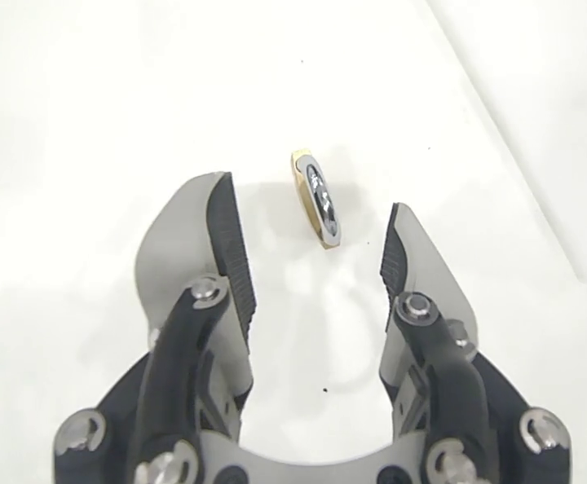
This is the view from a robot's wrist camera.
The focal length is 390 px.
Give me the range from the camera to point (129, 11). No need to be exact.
about 7 inches
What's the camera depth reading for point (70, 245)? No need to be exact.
about 8 inches
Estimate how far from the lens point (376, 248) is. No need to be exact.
about 8 inches
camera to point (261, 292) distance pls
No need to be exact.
about 8 inches
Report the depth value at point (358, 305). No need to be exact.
about 8 inches
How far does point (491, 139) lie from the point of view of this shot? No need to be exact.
about 8 inches
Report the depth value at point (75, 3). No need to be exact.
about 7 inches
